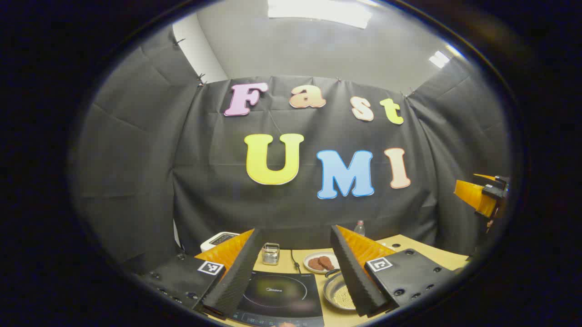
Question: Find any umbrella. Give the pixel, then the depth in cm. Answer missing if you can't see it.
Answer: missing

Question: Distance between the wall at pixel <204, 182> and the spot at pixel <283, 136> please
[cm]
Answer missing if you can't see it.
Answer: Approx. 58.1 cm.

